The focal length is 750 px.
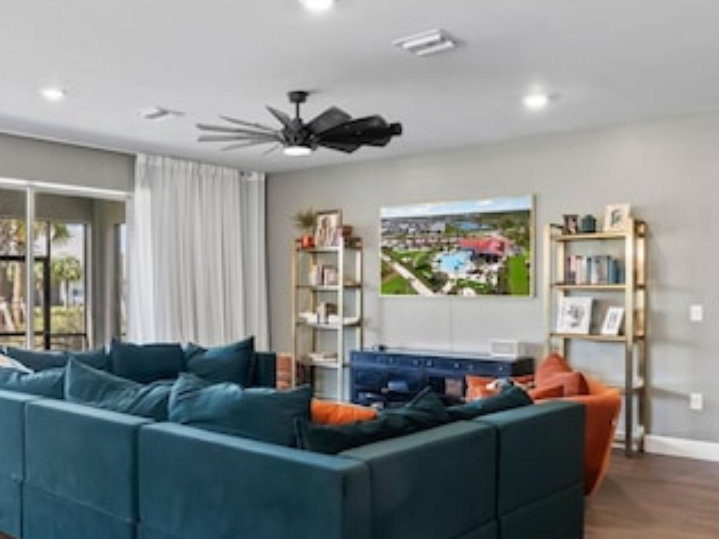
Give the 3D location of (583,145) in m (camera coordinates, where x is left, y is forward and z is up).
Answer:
(-1.84, 6.79, 1.04)

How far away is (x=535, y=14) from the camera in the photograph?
12.9ft

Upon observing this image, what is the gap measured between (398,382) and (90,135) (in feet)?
12.0

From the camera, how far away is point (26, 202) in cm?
648

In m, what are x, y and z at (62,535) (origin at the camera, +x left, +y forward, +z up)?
(1.34, 3.18, -1.20)

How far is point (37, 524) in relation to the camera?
130 inches

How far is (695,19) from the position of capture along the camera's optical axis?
4128mm

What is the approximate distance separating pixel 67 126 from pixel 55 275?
147 cm

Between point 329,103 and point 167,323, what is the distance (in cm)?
313

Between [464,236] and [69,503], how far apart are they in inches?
196

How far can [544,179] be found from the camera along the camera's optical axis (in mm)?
6960

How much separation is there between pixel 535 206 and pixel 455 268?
3.05 ft

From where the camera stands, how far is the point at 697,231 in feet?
20.7

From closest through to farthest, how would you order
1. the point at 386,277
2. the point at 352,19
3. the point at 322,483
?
1. the point at 322,483
2. the point at 352,19
3. the point at 386,277

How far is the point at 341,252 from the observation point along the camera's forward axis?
7.82m

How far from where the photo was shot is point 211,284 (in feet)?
26.0

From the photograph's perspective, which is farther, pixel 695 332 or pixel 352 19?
pixel 695 332

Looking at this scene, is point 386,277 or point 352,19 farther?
point 386,277

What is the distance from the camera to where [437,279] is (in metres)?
7.52

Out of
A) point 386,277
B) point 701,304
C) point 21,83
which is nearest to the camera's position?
point 21,83

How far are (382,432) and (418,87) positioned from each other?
3028 millimetres

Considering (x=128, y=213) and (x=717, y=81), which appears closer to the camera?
(x=717, y=81)

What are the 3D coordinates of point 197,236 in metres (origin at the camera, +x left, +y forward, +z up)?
(1.73, 7.81, 0.35)
